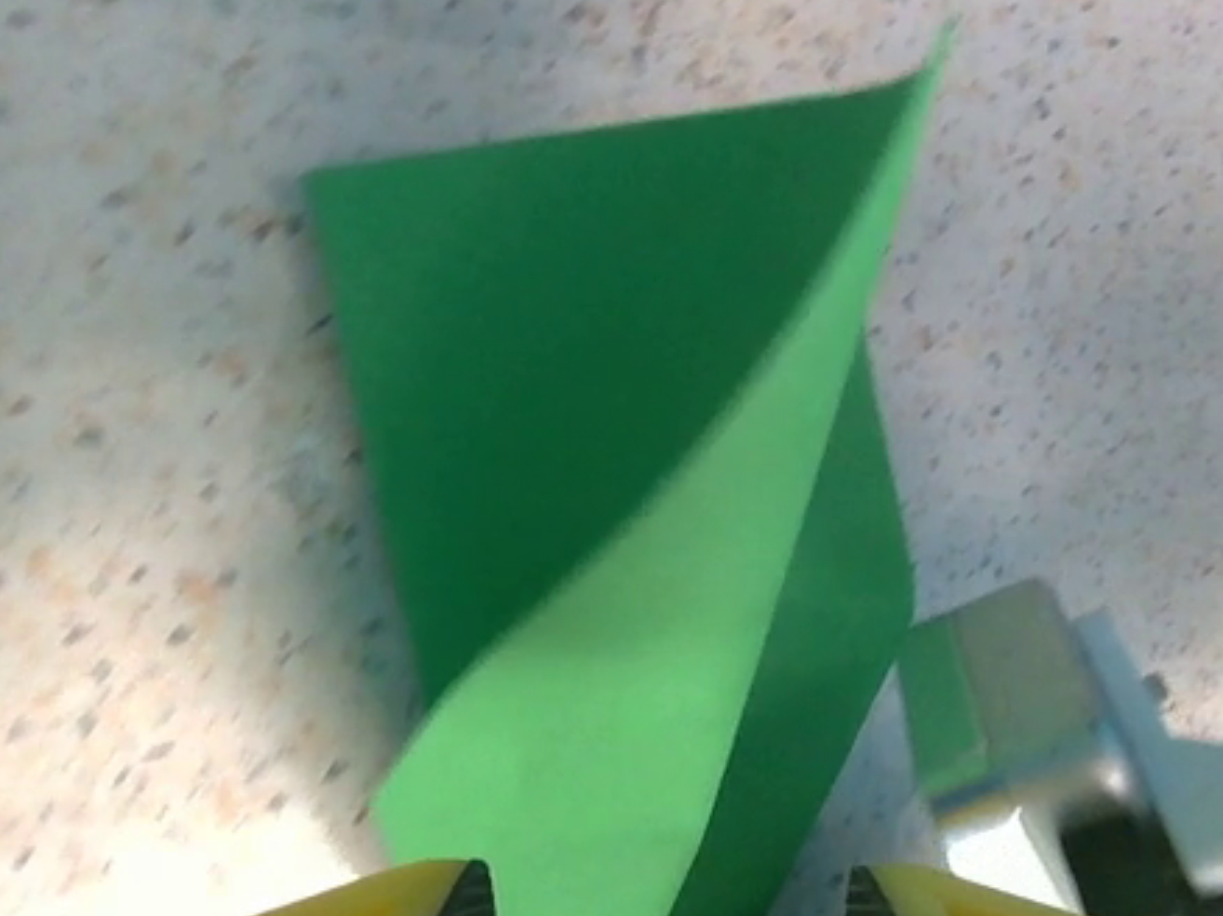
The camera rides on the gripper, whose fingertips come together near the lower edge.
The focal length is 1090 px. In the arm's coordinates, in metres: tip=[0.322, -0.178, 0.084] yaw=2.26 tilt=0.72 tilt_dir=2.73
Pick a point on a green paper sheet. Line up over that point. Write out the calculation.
Green paper sheet: at (601, 328)
Going straight down, the gripper lands at: (457, 770)
Error right in the picture ≈ 0.034 m
Error up in the picture ≈ 0.049 m
Picture right, in the arm's axes = (cos(yaw), sin(yaw)) = (cos(2.26), sin(2.26)) = (-0.636, 0.772)
Picture up, in the arm's axes = (-sin(yaw), cos(yaw)) = (-0.772, -0.636)
Move = error right × picture right + error up × picture up = 0.034 × (-0.636, 0.772) + 0.049 × (-0.772, -0.636) = (-0.059, -0.005) m
Goal = tip + move = (0.322, -0.178) + (-0.059, -0.005) = (0.263, -0.183) m
Length of the move = √((-0.059)² + (-0.005)²) = 0.059 m
Lined up to begin with (within 0.02 m)? 0.059 ≥ 0.02, so no
